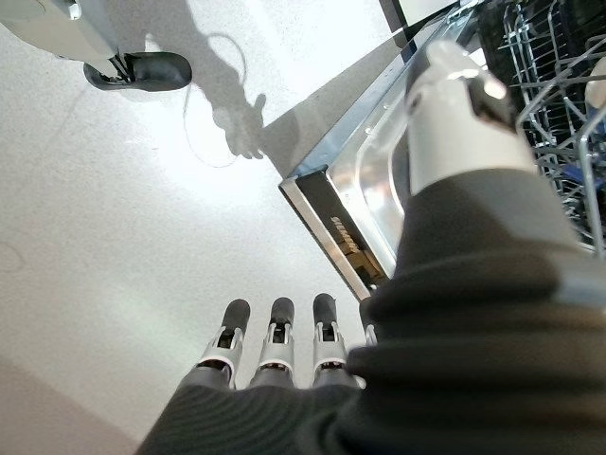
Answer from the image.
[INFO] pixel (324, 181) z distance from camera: 21.6 cm
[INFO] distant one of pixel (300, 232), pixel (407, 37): pixel (300, 232)
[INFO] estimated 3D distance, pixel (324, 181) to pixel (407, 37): 53.0 cm
